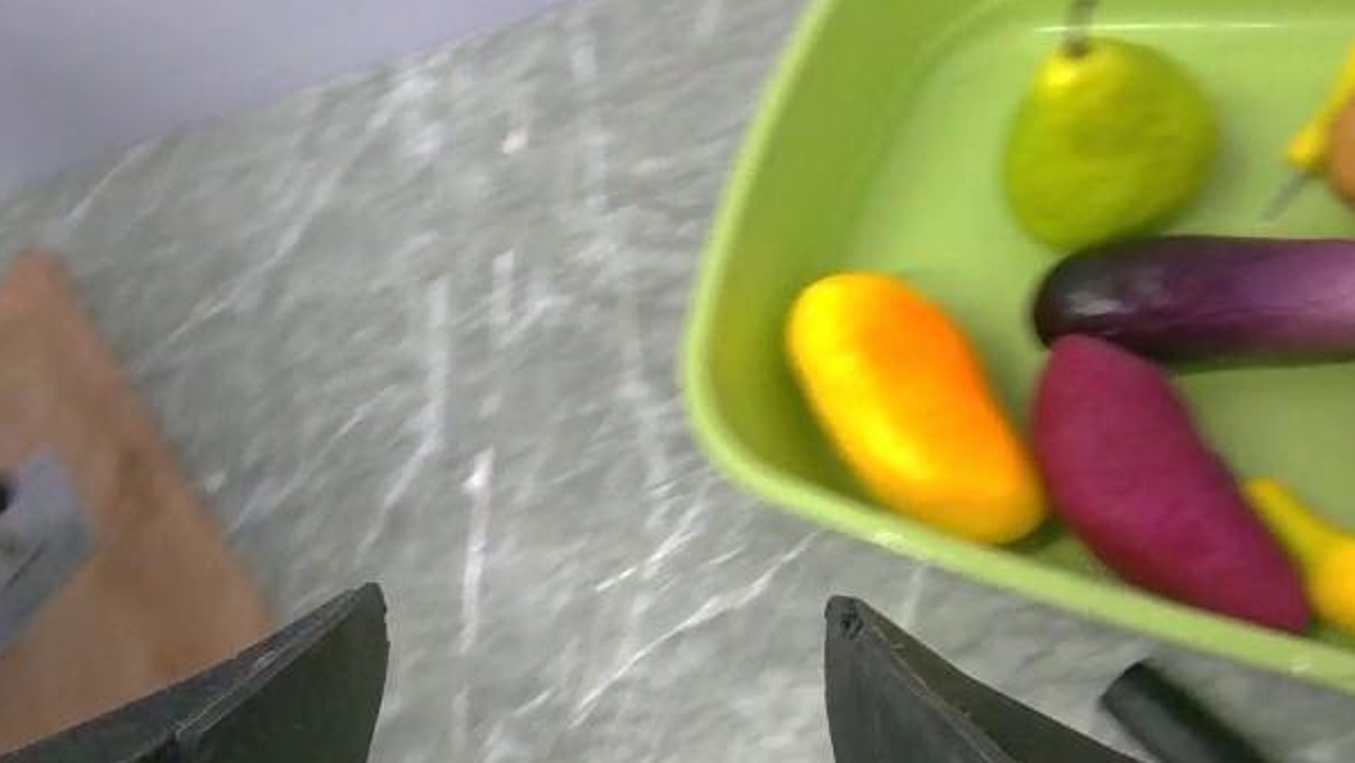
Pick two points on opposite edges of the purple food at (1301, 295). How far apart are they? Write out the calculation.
Actual size ≈ 3.6 cm
Edge pixels: (1301, 240), (1301, 353)
Size in the image = 353 - 240 = 113 px
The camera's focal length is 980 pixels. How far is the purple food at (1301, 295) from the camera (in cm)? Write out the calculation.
Distance from the camera = focal length · actual size / size in the image = 980 · 3.6 / 113 = 31.2 cm
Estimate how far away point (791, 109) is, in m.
0.376
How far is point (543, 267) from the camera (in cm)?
49.8
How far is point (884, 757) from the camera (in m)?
0.110
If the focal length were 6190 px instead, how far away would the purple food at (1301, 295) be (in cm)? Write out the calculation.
Distance from the camera = focal length · actual size / size in the image = 6190 · 3.6 / 113 = 197.2 cm
